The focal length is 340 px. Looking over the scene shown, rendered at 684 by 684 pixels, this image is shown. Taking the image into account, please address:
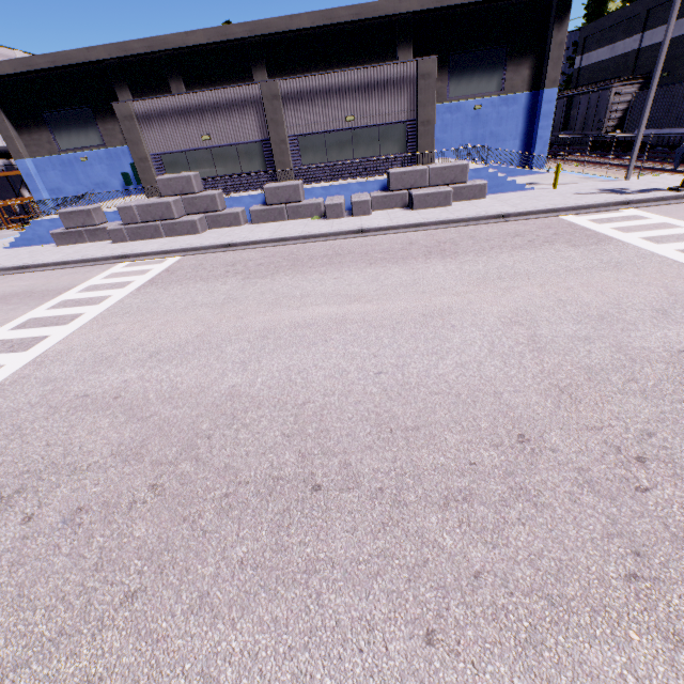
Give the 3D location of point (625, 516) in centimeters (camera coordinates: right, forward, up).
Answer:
(292, 352, -180)

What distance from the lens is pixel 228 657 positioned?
9.48 feet

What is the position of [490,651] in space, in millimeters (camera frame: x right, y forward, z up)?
(1186, 2740, -2479)

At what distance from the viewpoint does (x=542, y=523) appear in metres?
3.56

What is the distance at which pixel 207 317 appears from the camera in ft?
29.8

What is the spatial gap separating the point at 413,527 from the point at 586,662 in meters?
1.59

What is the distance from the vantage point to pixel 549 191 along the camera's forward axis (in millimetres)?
17422

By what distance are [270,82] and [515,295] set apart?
17.2 metres

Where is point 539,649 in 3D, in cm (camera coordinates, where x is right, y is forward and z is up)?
(157, 272, -244)

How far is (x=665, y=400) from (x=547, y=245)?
7.75 meters

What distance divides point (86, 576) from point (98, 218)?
21.1 meters

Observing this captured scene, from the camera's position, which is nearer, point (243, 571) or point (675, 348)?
point (243, 571)

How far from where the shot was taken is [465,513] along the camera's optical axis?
147 inches

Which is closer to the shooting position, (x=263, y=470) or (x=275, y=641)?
(x=275, y=641)

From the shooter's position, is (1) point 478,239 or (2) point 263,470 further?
(1) point 478,239

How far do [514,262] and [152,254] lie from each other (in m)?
15.0

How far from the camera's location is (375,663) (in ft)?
9.04

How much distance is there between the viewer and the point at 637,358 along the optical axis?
5.68 metres

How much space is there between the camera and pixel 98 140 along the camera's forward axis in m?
26.6

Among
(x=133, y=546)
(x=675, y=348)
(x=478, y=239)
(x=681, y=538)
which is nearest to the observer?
(x=681, y=538)

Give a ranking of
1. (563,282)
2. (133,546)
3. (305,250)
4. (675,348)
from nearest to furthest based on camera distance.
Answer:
(133,546) → (675,348) → (563,282) → (305,250)

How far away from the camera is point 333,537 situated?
145 inches

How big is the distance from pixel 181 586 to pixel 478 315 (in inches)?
271
